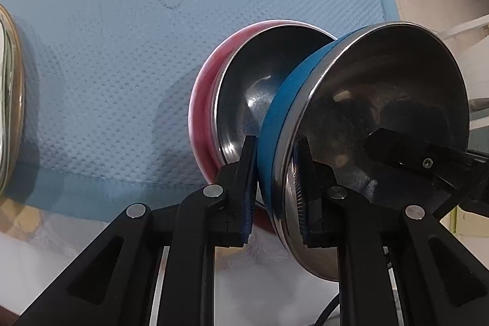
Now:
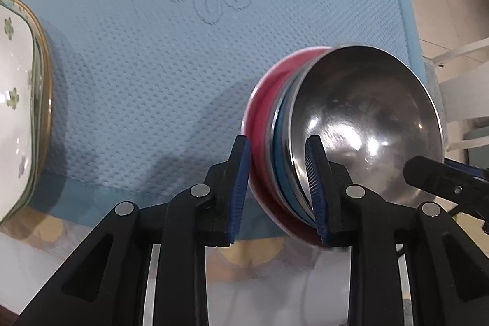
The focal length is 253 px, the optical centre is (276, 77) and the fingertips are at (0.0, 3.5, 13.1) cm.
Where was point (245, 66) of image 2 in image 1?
[206, 48]
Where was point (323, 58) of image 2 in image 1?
[264, 33]
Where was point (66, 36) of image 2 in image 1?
[38, 31]
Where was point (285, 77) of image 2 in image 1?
[230, 53]
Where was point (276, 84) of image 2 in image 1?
[224, 61]
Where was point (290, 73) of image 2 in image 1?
[237, 47]
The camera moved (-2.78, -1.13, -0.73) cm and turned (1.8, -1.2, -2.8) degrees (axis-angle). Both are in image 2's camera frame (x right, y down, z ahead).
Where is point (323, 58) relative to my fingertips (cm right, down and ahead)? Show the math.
Same point in image 1: (264, 33)
Lens distortion: small
With the camera's turn undone = (264, 33) rotated by (-1.8, 1.2, 2.8) degrees = (271, 41)
Parallax in x = 271 − 323 = -52 px
Pixels from centre = 271 − 276 = -5 px
Depth = (focal length × move right − pixels from centre × move ahead) / parallax = (253 × (-2.78) − (-5) × (-0.73)) / (-52) = (-703.34 − 3.65) / (-52) = -706.99 / (-52) = 13.6 cm
Right of the camera = (x − centre x) × depth / focal length = (323 − 276) × 13.6 / 253 = 2.5 cm
Down from the camera = (y − centre y) × depth / focal length = (58 − 77) × 13.6 / 253 = -1.0 cm
From the fingertips = (right, down, depth) − fingertips = (2.5, -1.0, 13.6) − (0.0, 3.5, 13.1) = (2.5, -4.5, 0.5) cm
Between the fingers? no
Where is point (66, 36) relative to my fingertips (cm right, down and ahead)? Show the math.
Same point in image 1: (38, 31)
Lens distortion: too large to triangulate
Depth by eye ≈ 16.2 cm
Right of the camera ≈ -18.3 cm
Down from the camera ≈ -3.6 cm
From the fingertips = (right, down, depth) − fingertips = (-18.3, -3.6, 16.2) − (0.0, 3.5, 13.1) = (-18.3, -7.1, 3.1) cm
Between the fingers? no
